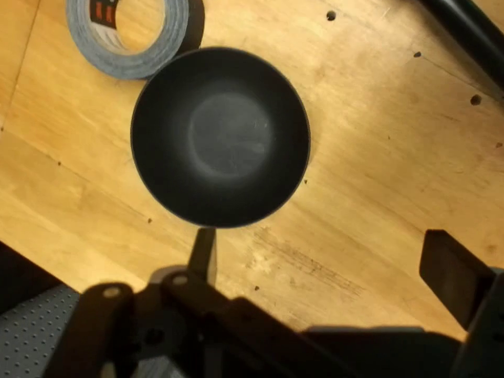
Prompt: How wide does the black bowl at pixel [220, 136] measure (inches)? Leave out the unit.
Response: 6.6

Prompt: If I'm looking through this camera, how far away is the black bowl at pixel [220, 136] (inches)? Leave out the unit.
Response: 16.4

